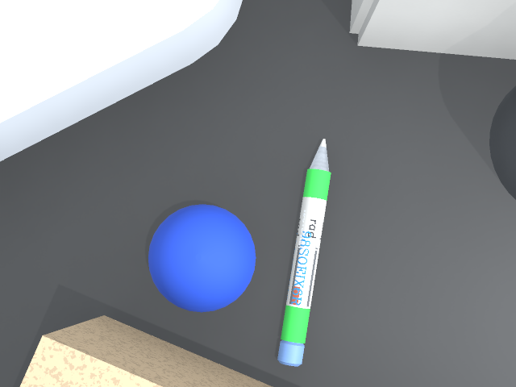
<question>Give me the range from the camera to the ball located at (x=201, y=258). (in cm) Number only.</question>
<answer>22.0</answer>
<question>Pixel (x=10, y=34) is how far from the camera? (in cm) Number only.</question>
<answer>26.3</answer>
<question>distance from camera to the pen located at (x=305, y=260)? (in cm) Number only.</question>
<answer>24.9</answer>
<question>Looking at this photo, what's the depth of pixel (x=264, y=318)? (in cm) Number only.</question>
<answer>25.5</answer>
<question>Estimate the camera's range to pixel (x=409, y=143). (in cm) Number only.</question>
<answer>26.3</answer>
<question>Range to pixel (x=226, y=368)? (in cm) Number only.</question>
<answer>25.0</answer>
